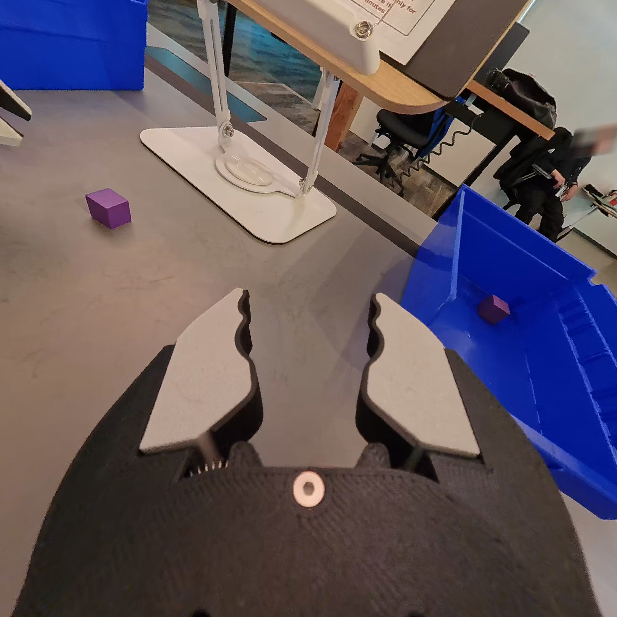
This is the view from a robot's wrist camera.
Depth to the point at (502, 104), please. Use cm. Number only. -> 111.3
Depth to the point at (422, 82), please. Use cm. Number only. -> 19.2
Depth to the point at (357, 483), please. Use cm. Number only. -> 5.1
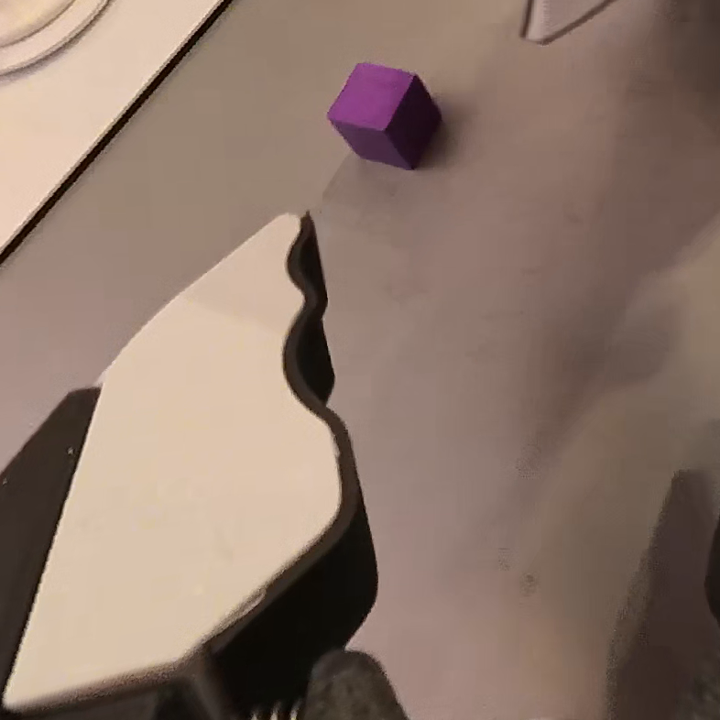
Depth to the point at (621, 357), please. Use cm. Number only. -> 16.9
Depth to the point at (413, 121), please. Use cm. Number only. -> 20.5
Depth to the point at (436, 647), please. Use cm. Number only. -> 16.9
